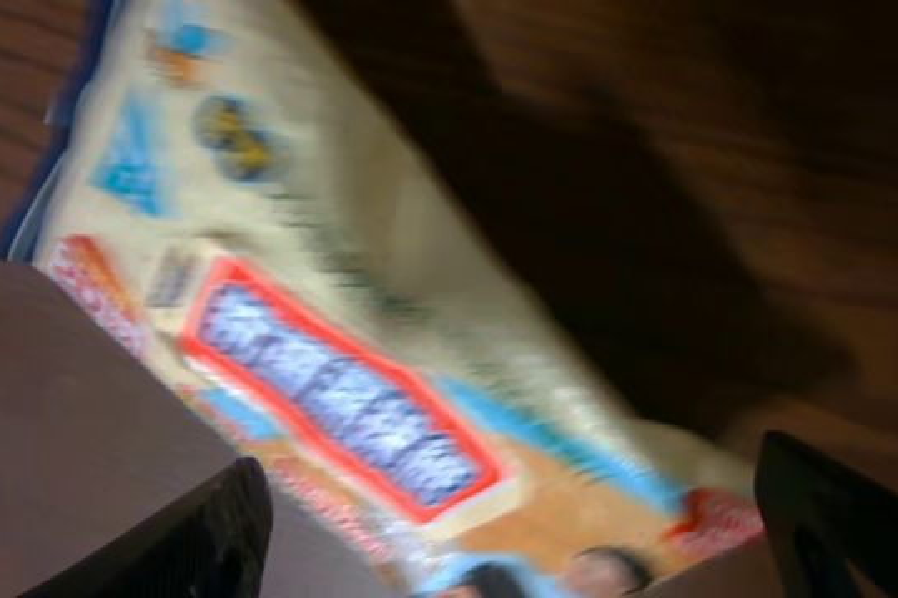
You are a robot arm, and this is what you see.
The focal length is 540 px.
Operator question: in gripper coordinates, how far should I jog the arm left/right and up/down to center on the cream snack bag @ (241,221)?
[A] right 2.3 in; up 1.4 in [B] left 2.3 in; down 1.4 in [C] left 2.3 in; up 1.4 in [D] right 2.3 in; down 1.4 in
[C] left 2.3 in; up 1.4 in

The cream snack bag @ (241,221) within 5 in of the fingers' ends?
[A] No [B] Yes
[B] Yes

